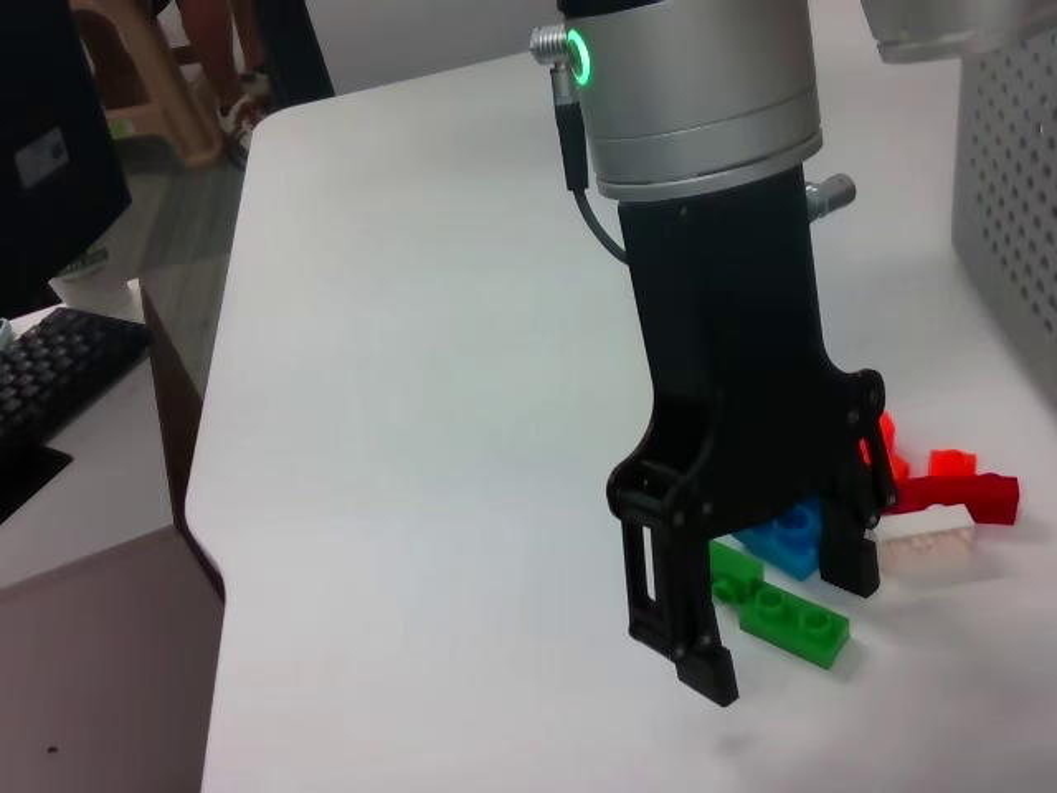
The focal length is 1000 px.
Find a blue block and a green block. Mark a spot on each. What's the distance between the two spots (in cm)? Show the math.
Blue block: pixel (786, 541), depth: about 34.9 cm
Green block: pixel (786, 620), depth: about 32.5 cm
Offset in the image plane: about 2.3 cm
Depth offset = 34.9 - 32.5 = 2.4 cm
Distance = sqrt(offset in the image plane^2 + depth offset^2) = sqrt(2.3^2 + 2.4^2) = 3.3 cm
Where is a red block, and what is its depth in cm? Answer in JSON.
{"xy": [945, 461], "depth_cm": 36.1}
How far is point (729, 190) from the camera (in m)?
0.224
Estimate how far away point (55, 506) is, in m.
0.767
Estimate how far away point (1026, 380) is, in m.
0.394
